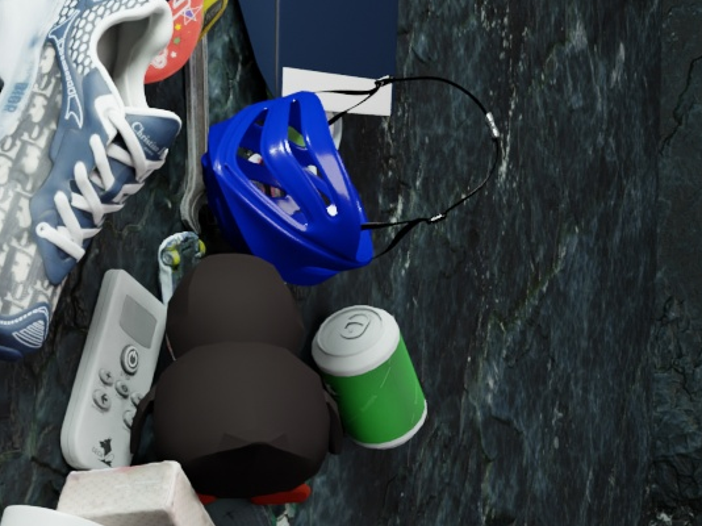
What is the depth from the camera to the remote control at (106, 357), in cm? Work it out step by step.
Edge pixels: (131, 275), (78, 470)
Physical size across the line of sight ≈ 15.1 cm
Size in the image = √((131 - 78)² + (470 - 275)²) = 202 px
Focal length ≈ 1210 px
Depth = focal length × physical size / size in the image = 1210 × 15.1 / 202 = 90.5 cm
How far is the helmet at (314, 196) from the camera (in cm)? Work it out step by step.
Edge pixels: (214, 221), (492, 116)
Physical size across the line of sight ≈ 23.9 cm
Size in the image = √((492 - 214)² + (221 - 116)²) = 297 px
Depth = focal length × physical size / size in the image = 1210 × 23.9 / 297 = 97.4 cm
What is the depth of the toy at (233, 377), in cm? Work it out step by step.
Edge pixels: (242, 253), (242, 499)
Physical size across the line of sight ≈ 18.3 cm
Size in the image = 499 - 253 = 246 px
Depth = focal length × physical size / size in the image = 1210 × 18.3 / 246 = 90.0 cm
